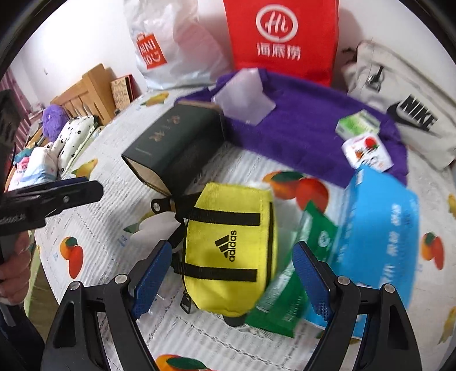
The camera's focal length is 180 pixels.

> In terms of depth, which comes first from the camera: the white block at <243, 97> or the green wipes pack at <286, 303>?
The green wipes pack, I think.
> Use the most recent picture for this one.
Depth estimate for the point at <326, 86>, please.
277mm from the camera.
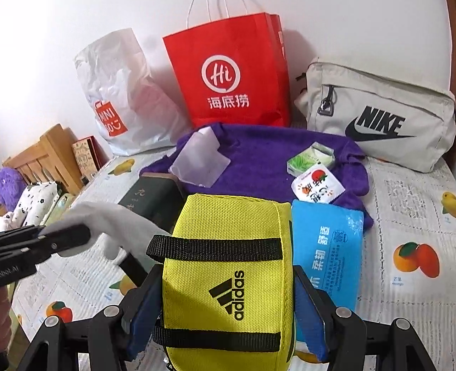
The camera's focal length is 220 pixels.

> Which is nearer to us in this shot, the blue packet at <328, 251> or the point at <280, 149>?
The blue packet at <328, 251> is nearer.
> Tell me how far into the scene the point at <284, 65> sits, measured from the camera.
Close to 414mm.
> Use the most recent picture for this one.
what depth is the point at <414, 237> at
219mm.
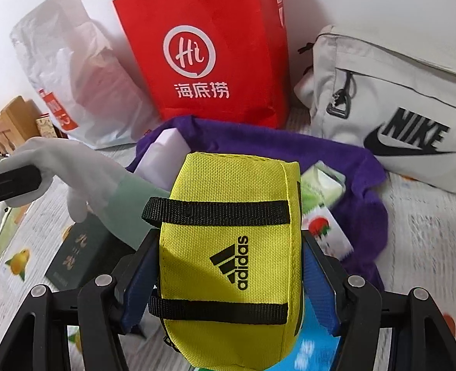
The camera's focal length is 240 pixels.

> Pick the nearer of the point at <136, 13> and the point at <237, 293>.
The point at <237, 293> is in front.
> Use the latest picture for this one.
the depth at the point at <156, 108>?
That's 444mm.
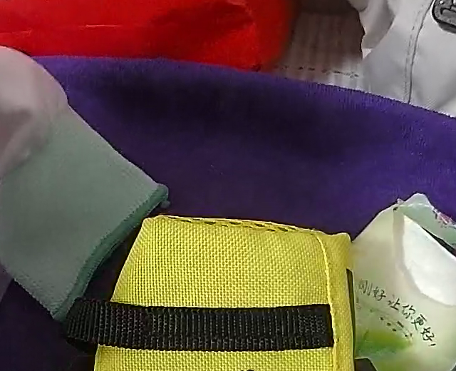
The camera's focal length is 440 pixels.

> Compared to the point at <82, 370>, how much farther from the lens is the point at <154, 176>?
By about 102mm.
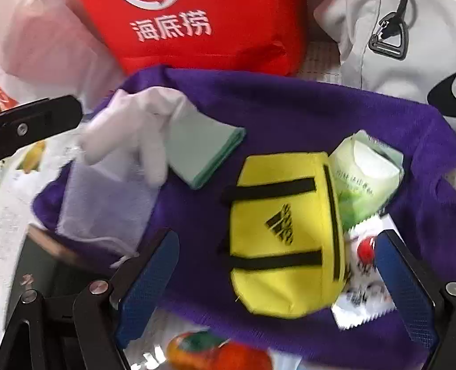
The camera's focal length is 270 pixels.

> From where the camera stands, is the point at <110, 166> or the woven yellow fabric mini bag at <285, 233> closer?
Looks like the woven yellow fabric mini bag at <285, 233>.
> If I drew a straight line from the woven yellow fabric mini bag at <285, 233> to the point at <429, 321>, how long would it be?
Somewhere around 117mm.
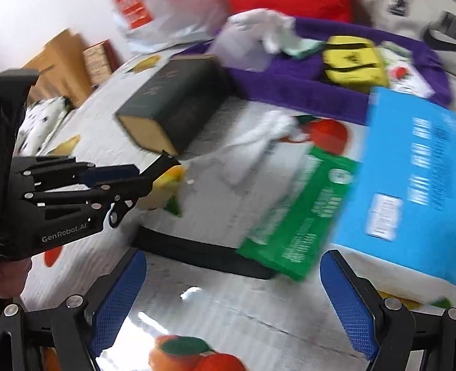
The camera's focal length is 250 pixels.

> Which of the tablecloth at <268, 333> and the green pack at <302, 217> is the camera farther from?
That would be the green pack.
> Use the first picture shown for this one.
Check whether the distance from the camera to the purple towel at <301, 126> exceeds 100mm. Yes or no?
Yes
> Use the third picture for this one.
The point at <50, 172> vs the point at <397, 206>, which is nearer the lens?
The point at <50, 172> is closer to the camera.
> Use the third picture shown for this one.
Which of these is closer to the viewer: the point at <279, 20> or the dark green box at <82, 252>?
Pretty sure it's the dark green box at <82, 252>.
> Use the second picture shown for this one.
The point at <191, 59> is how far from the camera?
408mm, roughly.
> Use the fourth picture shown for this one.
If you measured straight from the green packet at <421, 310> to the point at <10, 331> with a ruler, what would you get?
About 161mm, straight-line.
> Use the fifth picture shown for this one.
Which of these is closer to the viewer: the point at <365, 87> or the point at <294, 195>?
The point at <294, 195> is closer.
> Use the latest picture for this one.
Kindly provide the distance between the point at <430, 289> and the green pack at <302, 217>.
The distance is about 113mm.
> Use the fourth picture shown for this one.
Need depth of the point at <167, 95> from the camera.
Roughly 203mm.
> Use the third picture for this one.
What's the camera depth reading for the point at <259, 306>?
Its depth is about 96mm.
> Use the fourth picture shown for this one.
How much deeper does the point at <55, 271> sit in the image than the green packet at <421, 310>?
About 25mm.
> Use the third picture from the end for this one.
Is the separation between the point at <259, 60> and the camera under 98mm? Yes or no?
No
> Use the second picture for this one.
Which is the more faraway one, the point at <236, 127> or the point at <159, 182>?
That's the point at <236, 127>.
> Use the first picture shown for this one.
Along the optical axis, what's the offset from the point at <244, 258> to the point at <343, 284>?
Approximately -75mm.
